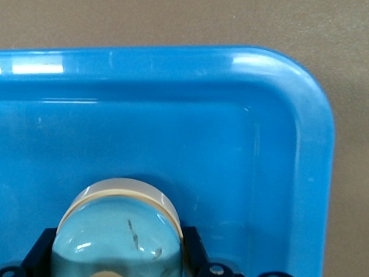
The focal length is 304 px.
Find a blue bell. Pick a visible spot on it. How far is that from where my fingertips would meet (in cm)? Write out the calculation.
Where the fingertips would meet: at (120, 239), depth ~ 16.4 cm
Blue bell: at (119, 252), depth ~ 11.8 cm
Forward = object depth - fingertip depth = 11.8 - 16.4 = -4.6 cm
Right of the fingertips ~ 0.3 cm
Down from the fingertips ~ -1.2 cm
Distance = sqrt(forward**2 + right**2 + down**2) = sqrt((-4.6)**2 + 0.3**2 + (-1.2)**2) = 4.8 cm
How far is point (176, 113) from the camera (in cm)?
15.4
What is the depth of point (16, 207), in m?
0.178
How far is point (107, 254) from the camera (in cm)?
11.7
